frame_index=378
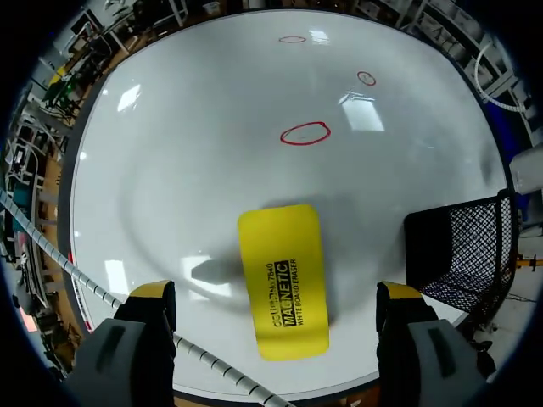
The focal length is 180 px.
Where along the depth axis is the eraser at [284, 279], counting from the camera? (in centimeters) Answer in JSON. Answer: {"estimate_cm": 10.1}
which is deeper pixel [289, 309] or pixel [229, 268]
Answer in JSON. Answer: {"estimate": "pixel [229, 268]"}
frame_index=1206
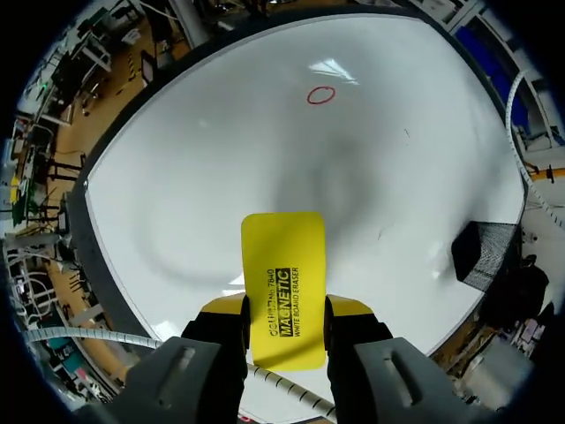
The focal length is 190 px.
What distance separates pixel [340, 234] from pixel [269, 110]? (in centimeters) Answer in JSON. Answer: {"estimate_cm": 14.8}
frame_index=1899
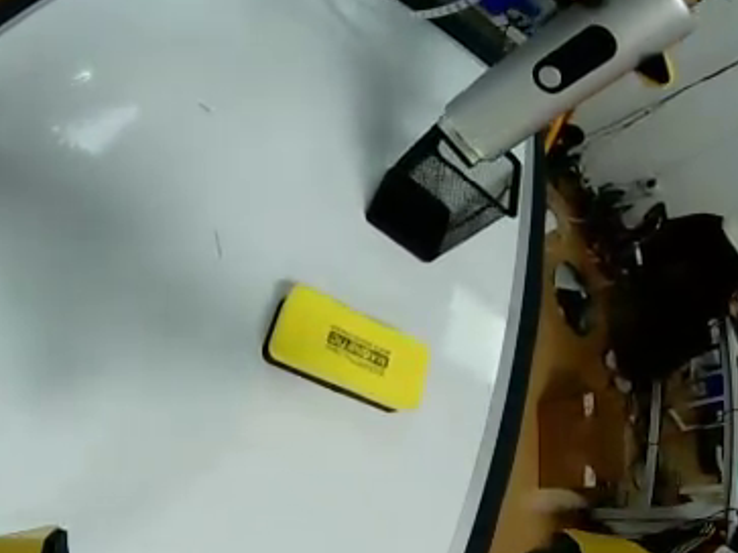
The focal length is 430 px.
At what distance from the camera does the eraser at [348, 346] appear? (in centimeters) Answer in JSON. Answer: {"estimate_cm": 26.9}
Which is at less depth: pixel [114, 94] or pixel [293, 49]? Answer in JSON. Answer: {"estimate": "pixel [114, 94]"}
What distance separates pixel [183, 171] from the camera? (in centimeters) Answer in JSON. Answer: {"estimate_cm": 28.5}
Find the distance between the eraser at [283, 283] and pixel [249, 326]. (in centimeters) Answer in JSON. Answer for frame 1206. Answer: {"estimate_cm": 3.1}
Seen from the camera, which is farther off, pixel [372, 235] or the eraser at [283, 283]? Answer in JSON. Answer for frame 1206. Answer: {"estimate": "pixel [372, 235]"}
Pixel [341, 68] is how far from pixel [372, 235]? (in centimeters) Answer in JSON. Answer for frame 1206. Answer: {"estimate_cm": 20.7}
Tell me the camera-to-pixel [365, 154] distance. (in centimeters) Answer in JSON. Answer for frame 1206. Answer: {"estimate_cm": 17.6}
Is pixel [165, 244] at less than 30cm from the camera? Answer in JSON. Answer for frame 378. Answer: {"estimate": true}
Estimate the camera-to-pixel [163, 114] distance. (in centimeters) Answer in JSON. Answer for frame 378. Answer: {"estimate_cm": 14.8}
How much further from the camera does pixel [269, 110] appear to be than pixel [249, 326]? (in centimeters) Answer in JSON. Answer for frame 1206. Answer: {"estimate_cm": 8.9}
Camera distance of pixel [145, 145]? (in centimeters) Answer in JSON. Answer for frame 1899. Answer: {"estimate_cm": 27.6}
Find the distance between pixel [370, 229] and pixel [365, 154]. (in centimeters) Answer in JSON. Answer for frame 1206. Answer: {"estimate_cm": 7.8}
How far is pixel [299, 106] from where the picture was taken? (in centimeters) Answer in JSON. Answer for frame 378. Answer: {"estimate_cm": 14.4}
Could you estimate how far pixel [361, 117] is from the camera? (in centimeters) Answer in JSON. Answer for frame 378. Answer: {"estimate_cm": 14.3}
